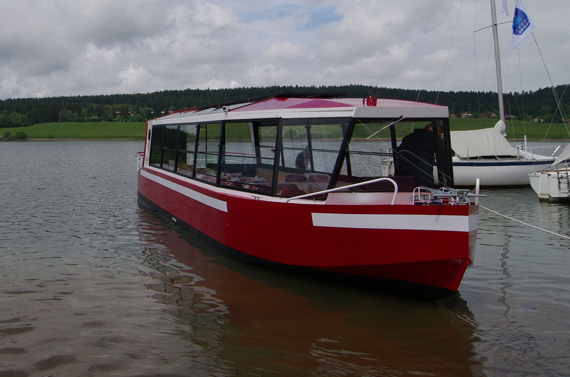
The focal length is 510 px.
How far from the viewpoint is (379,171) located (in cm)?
727

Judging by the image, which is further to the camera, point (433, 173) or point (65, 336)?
point (433, 173)

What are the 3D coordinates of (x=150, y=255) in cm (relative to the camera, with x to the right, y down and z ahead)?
(-251, 126, 959)

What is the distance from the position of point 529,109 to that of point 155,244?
62846mm

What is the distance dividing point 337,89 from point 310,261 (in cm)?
4534

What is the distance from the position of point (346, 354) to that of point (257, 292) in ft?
7.34

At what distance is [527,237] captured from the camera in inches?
444

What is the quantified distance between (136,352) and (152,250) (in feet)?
15.9

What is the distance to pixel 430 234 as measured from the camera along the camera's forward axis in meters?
6.05

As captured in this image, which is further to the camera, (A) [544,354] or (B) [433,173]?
(B) [433,173]

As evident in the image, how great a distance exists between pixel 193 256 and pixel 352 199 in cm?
390

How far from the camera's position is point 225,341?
5.61m

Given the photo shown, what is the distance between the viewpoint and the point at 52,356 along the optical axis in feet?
17.0

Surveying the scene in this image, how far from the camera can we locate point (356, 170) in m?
7.57

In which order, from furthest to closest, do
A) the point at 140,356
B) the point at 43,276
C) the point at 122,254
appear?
the point at 122,254, the point at 43,276, the point at 140,356

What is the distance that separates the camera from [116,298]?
702cm

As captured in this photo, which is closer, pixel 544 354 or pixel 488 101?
pixel 544 354

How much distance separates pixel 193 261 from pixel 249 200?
220 cm

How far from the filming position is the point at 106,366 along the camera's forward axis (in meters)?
4.98

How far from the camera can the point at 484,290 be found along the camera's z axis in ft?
24.5

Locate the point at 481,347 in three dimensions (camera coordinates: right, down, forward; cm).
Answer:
(212, 171, 553)

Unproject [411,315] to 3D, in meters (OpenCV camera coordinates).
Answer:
(1.58, 1.59, 6.45)

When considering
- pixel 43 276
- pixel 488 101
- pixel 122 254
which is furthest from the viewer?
pixel 488 101
